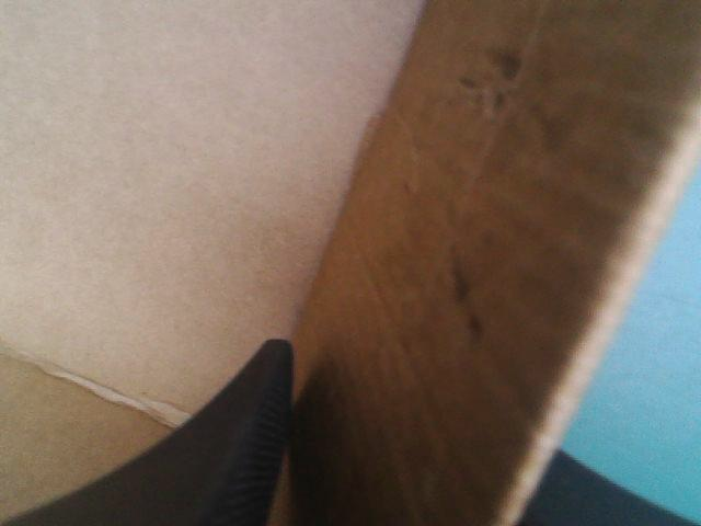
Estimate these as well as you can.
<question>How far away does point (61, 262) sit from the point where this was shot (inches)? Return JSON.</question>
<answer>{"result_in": 6.6}</answer>
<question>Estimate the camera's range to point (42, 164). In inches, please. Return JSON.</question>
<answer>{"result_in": 6.4}</answer>
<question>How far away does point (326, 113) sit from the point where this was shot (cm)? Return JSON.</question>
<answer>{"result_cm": 15.0}</answer>
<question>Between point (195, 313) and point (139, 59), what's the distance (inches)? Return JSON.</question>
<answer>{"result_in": 3.0}</answer>
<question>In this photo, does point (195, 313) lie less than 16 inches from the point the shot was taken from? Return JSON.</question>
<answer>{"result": true}</answer>
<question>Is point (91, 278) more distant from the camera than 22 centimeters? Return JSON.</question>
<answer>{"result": false}</answer>
